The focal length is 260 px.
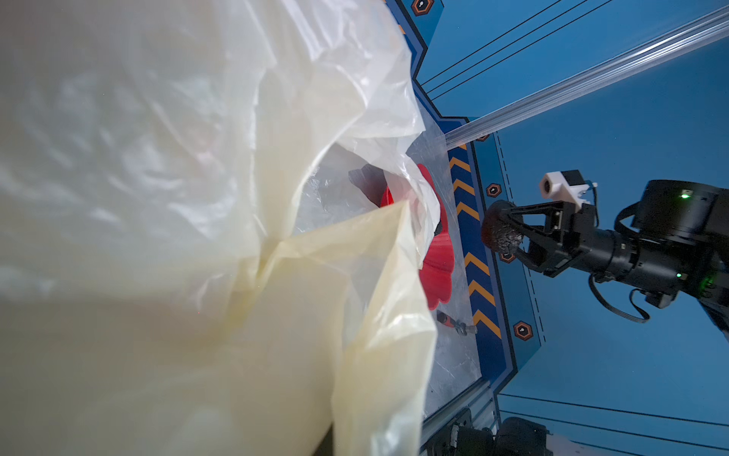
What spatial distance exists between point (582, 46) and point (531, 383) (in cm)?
81.3

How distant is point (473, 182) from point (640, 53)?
18.55 inches

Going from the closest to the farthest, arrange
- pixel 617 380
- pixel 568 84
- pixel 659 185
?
pixel 659 185, pixel 617 380, pixel 568 84

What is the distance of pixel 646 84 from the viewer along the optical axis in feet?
2.120

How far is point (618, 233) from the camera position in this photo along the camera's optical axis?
0.331 metres

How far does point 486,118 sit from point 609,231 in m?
0.634

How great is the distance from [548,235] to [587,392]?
52.3cm

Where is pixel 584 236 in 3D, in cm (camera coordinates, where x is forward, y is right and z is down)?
(31.6, 28.5, 1.4)

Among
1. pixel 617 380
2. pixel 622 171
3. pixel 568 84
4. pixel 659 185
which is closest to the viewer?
pixel 659 185

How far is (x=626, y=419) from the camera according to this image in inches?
21.69

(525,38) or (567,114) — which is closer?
(525,38)

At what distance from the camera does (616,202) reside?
636mm

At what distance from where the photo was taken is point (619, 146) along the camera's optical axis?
2.154 feet

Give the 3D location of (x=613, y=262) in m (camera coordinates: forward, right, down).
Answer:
(0.317, 0.320, 0.044)

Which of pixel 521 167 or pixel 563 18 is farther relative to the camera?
pixel 521 167

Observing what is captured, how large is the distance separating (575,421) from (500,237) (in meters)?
0.553

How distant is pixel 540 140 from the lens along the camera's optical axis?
77.3cm

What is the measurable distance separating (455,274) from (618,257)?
0.383m

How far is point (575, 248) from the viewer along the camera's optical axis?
1.042 feet

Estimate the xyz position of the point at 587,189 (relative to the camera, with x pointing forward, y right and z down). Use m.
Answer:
(0.372, 0.338, -0.048)

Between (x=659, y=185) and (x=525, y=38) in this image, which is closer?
(x=659, y=185)

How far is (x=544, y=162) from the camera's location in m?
0.754

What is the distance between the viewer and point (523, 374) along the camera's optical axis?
0.679 meters
